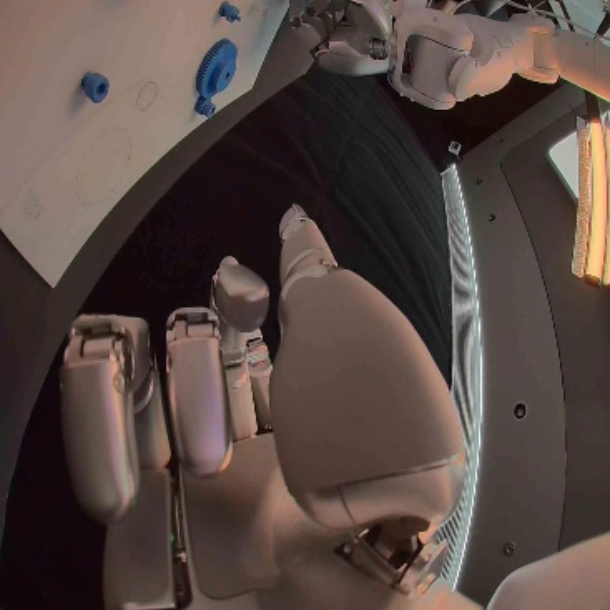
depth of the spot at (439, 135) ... 2306 millimeters
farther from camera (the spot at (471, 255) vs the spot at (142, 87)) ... the spot at (471, 255)
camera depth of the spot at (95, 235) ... 177 millimeters
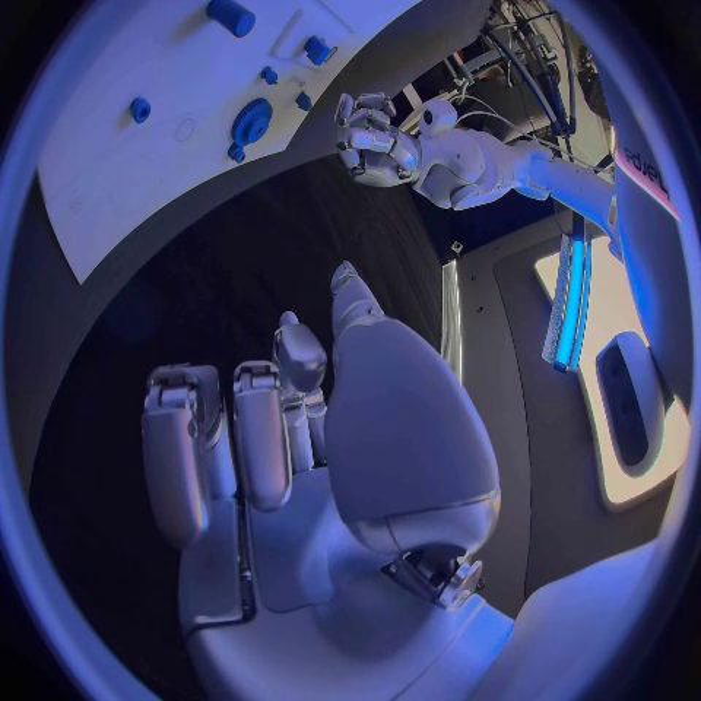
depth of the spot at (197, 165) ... 160 millimeters
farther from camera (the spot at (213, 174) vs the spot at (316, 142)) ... the spot at (316, 142)
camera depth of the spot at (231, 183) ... 279 millimeters
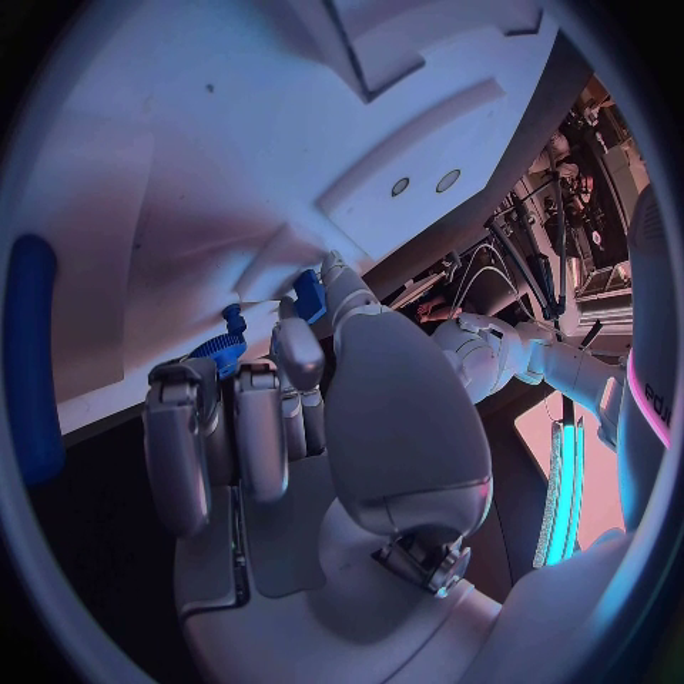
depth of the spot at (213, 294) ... 96 millimeters
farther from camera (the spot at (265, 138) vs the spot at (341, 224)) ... the spot at (341, 224)
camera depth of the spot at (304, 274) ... 125 millimeters
